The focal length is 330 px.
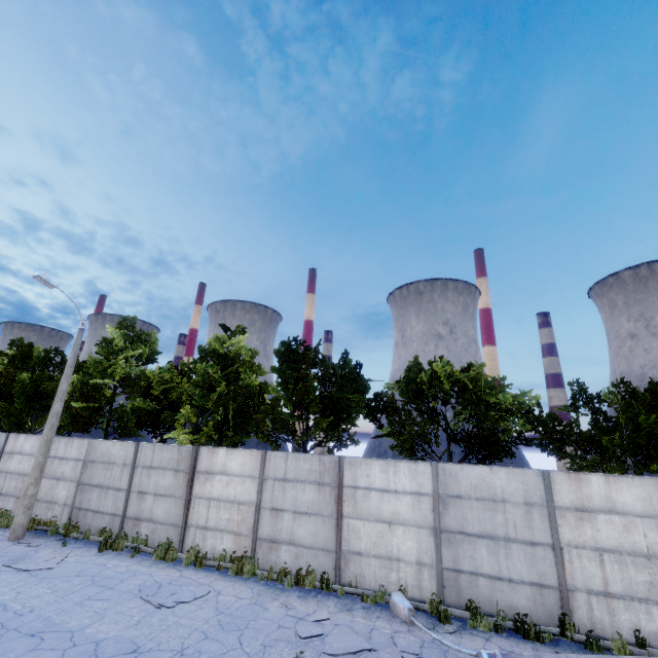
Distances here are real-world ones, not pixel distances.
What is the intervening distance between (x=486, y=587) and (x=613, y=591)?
292 centimetres

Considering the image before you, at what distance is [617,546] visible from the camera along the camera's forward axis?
841 cm

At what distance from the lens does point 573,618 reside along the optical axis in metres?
8.24

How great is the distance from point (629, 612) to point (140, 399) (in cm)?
2161

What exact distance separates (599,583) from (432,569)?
4060 millimetres

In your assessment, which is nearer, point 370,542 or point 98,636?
point 98,636

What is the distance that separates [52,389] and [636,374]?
3681 inches

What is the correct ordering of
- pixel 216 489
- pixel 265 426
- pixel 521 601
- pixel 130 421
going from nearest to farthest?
1. pixel 521 601
2. pixel 216 489
3. pixel 265 426
4. pixel 130 421

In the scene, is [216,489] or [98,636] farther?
[216,489]

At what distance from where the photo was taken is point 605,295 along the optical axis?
77812 mm

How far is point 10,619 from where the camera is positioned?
293 inches

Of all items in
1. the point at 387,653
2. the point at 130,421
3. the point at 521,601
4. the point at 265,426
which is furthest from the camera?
the point at 130,421

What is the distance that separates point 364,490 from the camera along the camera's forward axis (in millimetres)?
10727

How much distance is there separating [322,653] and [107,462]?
12229 millimetres

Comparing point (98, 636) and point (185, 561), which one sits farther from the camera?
point (185, 561)

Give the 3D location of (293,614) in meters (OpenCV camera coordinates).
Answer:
(-0.90, 7.24, 8.34)

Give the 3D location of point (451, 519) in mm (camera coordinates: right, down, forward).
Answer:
(3632, 5638, 9727)

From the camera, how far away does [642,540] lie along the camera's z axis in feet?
27.2

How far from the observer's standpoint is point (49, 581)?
370 inches

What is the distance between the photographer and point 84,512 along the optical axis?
1400cm

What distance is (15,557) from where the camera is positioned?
423 inches

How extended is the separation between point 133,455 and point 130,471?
61 centimetres

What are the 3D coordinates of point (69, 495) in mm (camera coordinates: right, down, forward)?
(-11528, 7373, 14609)
